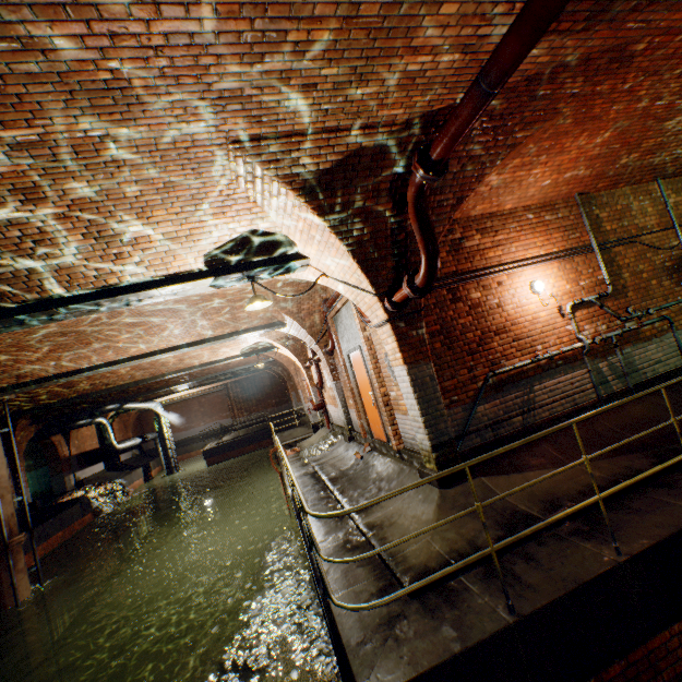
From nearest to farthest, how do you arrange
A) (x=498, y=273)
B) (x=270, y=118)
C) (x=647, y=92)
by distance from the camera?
(x=270, y=118) < (x=647, y=92) < (x=498, y=273)

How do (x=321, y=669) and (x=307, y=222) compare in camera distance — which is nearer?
(x=307, y=222)

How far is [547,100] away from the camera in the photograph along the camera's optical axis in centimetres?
410

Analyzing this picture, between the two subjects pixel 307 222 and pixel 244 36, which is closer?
pixel 244 36

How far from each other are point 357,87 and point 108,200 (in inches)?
105

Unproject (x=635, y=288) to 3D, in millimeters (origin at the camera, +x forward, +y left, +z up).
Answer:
(6852, -5788, 1027)

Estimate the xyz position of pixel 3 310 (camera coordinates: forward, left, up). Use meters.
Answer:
(4.53, 4.36, 0.39)

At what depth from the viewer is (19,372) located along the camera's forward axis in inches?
324

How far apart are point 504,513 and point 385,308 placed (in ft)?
10.3

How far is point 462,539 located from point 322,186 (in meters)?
4.47

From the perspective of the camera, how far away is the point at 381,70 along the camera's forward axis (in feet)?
9.75

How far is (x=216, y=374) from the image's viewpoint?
1917 cm

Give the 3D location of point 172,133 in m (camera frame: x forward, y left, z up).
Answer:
(3.02, 1.44, 1.78)

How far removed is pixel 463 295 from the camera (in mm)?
5971

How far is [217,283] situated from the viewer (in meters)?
5.45

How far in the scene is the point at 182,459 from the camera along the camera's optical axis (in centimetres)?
3397

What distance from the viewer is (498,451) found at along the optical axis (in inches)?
126

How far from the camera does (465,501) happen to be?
477 centimetres

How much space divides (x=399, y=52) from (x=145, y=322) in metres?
7.29

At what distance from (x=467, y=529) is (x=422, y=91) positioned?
4851 mm

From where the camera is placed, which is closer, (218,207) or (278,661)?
(218,207)

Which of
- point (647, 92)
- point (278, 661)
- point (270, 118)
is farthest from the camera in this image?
point (278, 661)

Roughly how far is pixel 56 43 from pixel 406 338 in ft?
15.0
